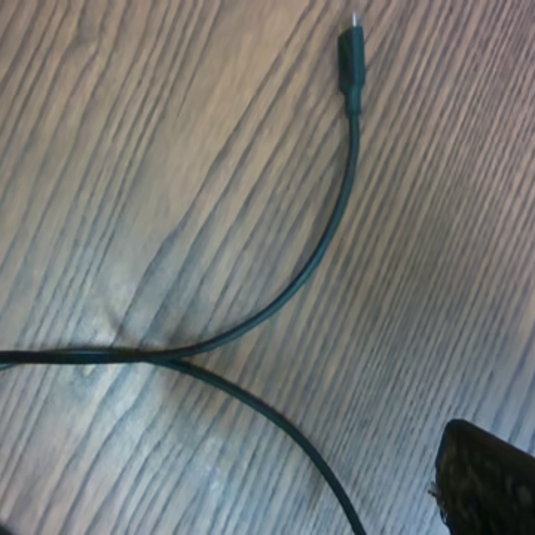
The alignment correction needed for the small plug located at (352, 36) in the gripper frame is six centimetres to the right and eight centimetres up.
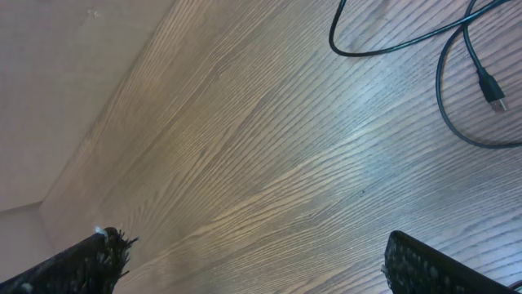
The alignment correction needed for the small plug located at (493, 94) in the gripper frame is twenty-five centimetres to the right and one centimetre up.
